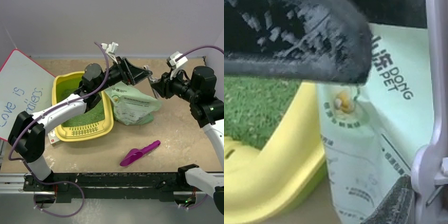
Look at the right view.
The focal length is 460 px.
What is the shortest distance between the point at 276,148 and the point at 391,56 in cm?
13.5

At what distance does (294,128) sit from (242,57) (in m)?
0.30

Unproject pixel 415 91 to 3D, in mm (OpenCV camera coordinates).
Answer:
(56, -15, 320)

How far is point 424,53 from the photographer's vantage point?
32.4 centimetres

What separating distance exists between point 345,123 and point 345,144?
0.055 ft

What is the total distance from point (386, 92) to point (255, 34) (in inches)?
8.87

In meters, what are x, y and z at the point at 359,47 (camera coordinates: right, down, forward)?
(0.005, -0.013, 0.095)

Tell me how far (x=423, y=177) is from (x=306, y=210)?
379 mm

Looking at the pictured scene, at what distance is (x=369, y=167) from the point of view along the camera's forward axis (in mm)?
373

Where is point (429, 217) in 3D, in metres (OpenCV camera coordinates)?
(0.028, 0.032, 0.137)

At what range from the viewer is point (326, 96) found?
35.9 centimetres

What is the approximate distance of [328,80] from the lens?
10.1 cm

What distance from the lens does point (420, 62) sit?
1.076 ft

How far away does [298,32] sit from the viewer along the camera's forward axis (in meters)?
0.10

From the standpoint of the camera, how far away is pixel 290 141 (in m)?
0.41

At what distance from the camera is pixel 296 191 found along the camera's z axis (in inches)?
16.42

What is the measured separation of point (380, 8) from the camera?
17.4 cm
